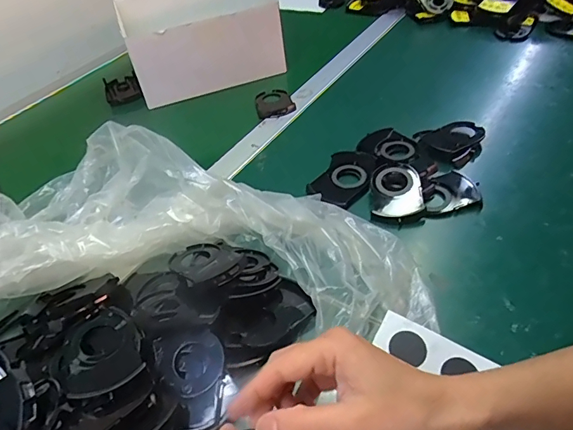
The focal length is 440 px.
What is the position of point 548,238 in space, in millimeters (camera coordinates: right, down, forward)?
(265, 24, 444)

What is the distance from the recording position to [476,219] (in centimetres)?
47.5

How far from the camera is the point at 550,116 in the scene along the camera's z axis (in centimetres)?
58.7

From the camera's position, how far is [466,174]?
51.4 centimetres

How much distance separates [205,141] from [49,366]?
451 millimetres

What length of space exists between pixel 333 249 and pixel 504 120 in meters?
0.342

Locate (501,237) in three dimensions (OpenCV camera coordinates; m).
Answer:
(0.221, 0.023, 0.452)

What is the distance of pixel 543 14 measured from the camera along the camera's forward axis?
73.5 centimetres

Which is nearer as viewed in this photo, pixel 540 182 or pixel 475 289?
pixel 475 289

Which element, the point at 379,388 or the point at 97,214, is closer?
the point at 379,388

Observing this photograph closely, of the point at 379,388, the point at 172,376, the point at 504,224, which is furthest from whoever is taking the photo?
the point at 504,224

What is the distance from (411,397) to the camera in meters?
0.254

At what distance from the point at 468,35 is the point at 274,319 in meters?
0.665

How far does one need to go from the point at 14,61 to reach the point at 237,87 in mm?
664

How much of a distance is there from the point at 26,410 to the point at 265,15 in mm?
589

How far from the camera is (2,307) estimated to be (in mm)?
424

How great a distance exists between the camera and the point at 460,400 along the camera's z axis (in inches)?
10.12

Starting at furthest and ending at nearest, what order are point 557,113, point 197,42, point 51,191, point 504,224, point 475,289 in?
1. point 197,42
2. point 557,113
3. point 51,191
4. point 504,224
5. point 475,289

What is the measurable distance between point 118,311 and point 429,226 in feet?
1.063

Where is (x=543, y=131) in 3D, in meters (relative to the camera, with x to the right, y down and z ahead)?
(0.332, -0.108, 0.568)

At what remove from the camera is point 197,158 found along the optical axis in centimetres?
73.7

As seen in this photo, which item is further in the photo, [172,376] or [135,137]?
[135,137]

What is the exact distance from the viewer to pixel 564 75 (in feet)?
2.121
